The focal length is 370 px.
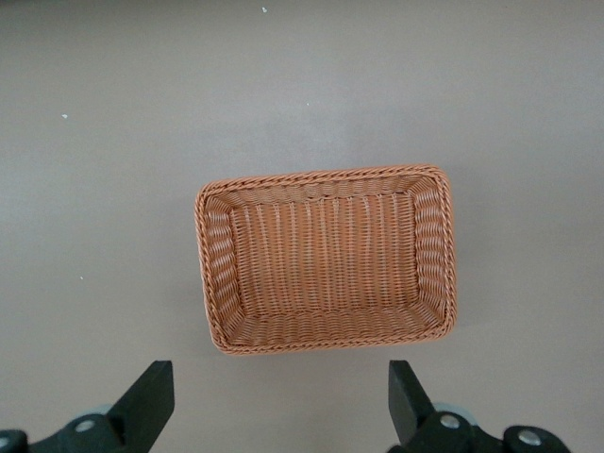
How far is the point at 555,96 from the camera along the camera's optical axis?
53.1cm

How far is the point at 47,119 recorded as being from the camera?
0.541 meters

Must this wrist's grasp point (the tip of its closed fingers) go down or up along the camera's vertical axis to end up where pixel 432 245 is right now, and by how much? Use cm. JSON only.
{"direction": "up", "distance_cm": 4.1}

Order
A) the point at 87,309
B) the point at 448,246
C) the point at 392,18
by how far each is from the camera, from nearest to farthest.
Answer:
the point at 448,246
the point at 392,18
the point at 87,309

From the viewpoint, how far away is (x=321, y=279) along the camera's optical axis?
1.832ft

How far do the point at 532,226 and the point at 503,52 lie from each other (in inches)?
10.21

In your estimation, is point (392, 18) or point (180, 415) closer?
point (392, 18)

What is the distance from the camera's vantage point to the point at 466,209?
550mm

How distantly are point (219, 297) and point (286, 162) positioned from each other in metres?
0.219

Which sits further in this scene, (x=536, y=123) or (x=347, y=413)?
(x=347, y=413)

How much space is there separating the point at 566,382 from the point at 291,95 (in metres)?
0.622

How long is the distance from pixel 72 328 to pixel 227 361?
253mm

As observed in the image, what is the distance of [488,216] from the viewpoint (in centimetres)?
55.1

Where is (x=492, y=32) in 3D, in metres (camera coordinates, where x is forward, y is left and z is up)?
(0.522, -0.269, 0.285)

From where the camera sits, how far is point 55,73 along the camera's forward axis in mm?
533

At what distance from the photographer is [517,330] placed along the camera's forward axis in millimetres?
570

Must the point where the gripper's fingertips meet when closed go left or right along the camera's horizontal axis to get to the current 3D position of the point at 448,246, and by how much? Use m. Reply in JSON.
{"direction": "right", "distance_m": 0.203}

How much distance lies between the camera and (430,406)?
11.6cm

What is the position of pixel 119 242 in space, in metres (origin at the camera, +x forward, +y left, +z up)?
(0.560, 0.286, -0.018)

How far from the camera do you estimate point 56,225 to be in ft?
1.830

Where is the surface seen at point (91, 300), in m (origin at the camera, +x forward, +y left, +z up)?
(0.571, 0.336, -0.110)

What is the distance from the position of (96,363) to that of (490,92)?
737mm

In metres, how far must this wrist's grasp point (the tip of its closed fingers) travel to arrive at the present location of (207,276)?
0.356

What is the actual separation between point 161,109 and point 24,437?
516 millimetres

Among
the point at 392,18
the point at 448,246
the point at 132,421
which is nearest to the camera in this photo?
the point at 132,421

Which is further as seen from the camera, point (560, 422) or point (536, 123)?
point (560, 422)

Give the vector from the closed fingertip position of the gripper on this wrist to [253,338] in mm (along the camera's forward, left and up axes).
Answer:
(362, 64, -93)
